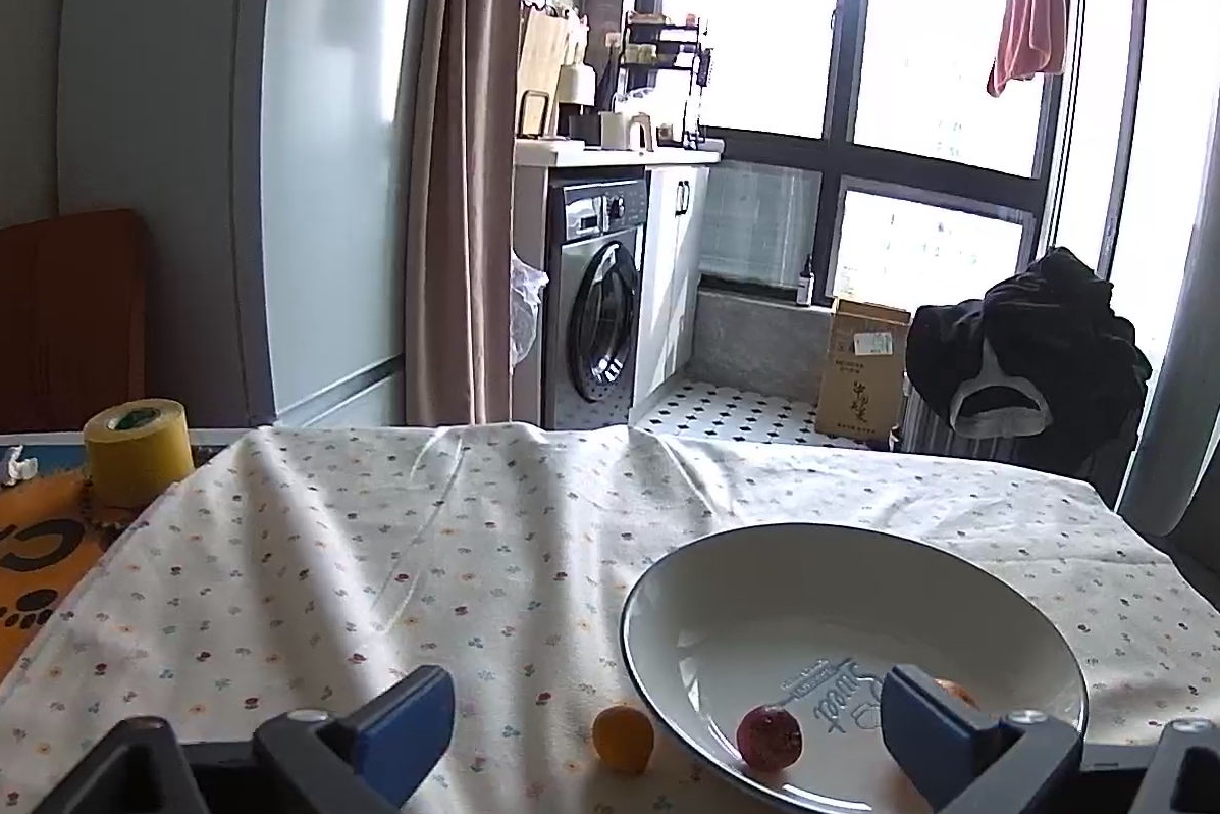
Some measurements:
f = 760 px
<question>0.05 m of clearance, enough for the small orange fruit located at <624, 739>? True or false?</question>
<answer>True.</answer>
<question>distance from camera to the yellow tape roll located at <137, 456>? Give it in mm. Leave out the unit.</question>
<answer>417</answer>
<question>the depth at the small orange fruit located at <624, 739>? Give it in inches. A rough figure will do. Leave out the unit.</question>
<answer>11</answer>
